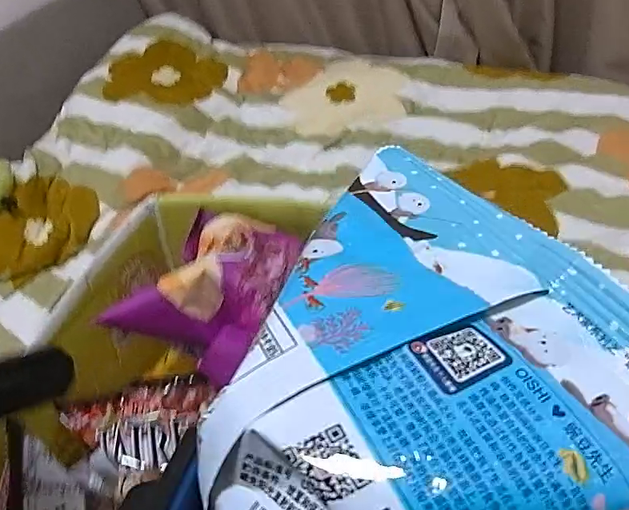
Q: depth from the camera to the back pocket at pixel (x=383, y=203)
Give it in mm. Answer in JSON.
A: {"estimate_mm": null}
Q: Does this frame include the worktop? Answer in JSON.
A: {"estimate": false}
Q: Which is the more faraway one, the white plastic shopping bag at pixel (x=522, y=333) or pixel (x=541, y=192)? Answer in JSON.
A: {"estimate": null}
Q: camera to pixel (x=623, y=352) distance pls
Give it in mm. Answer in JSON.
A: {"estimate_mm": 77}
